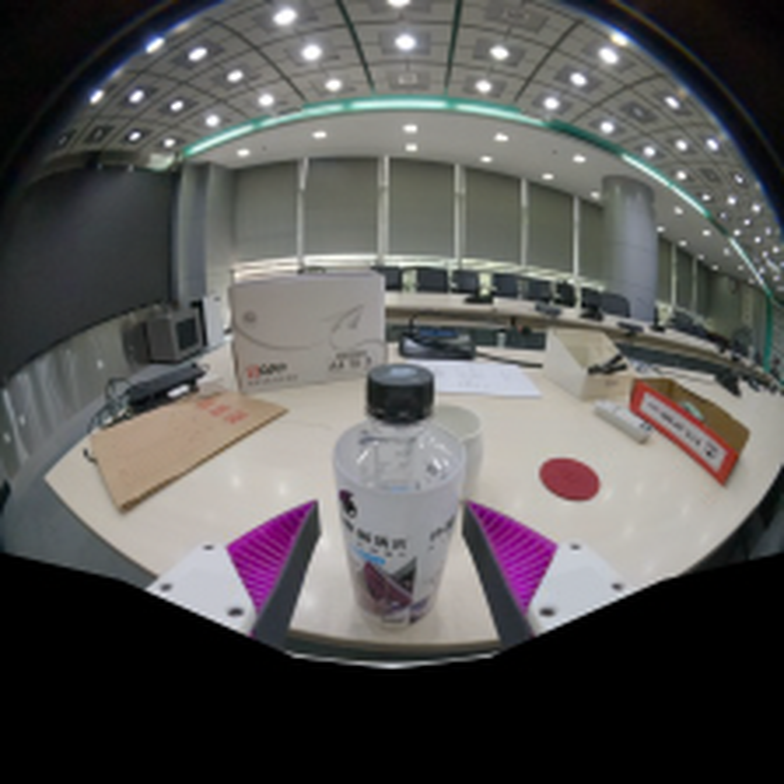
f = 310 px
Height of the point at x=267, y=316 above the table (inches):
6
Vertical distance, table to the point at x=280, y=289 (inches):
8
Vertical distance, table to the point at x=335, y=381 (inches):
0
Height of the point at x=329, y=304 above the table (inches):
7
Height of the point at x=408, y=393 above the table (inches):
7
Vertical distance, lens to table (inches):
9
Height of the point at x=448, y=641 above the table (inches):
0
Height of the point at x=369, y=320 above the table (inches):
5
